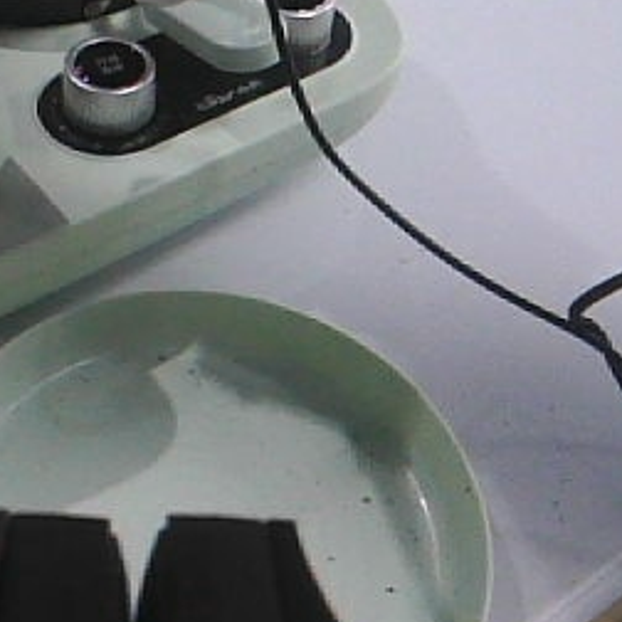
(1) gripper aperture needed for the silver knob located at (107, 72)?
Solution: roughly 3.2 centimeters
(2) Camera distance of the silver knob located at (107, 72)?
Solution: roughly 42.9 centimeters
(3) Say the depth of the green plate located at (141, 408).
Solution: roughly 42.5 centimeters
